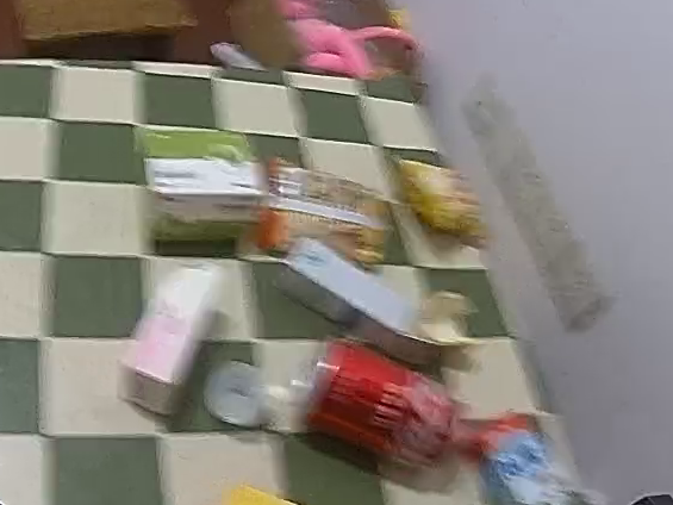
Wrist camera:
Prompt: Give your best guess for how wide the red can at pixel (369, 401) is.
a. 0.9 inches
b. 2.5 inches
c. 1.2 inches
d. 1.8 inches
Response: b.

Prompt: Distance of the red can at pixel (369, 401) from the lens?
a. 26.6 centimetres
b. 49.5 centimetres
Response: b.

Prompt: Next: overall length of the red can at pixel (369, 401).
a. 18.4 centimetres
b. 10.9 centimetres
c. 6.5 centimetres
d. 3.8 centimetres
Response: b.

